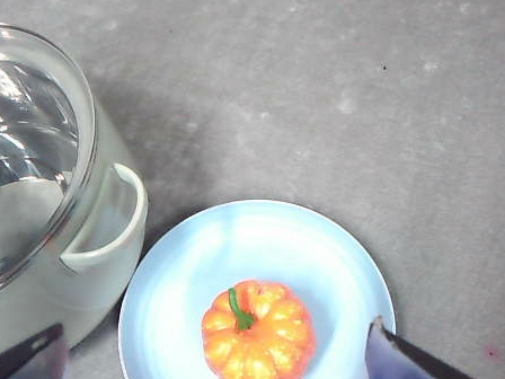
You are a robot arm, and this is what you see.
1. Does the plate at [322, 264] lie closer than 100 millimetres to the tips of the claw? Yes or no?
No.
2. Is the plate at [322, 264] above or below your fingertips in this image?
Above.
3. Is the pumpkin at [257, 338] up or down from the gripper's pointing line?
Down.
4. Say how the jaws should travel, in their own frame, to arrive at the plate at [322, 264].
Right by 84 millimetres / down by 91 millimetres / forward by 250 millimetres.
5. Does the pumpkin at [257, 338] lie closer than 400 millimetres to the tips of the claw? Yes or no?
Yes.
